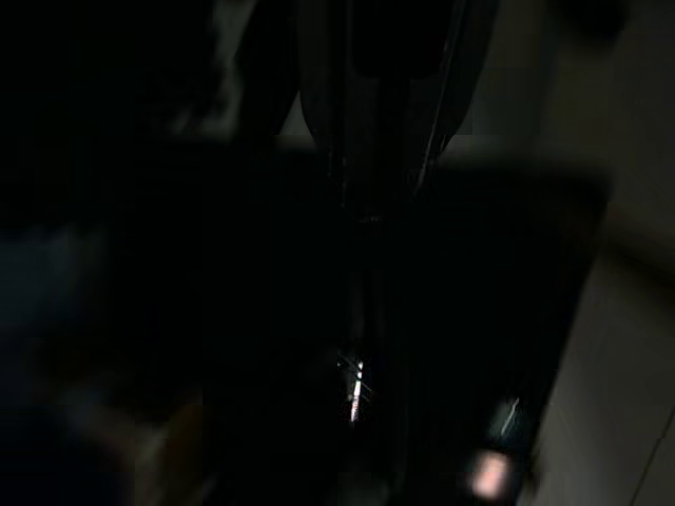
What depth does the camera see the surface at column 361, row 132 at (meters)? 0.077m
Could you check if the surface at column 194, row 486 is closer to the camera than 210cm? yes
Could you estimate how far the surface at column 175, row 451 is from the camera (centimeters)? 83.6cm
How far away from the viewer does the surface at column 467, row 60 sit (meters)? 0.065m
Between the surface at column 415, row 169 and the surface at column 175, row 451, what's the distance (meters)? 0.920m
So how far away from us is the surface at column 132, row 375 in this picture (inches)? 35.1in
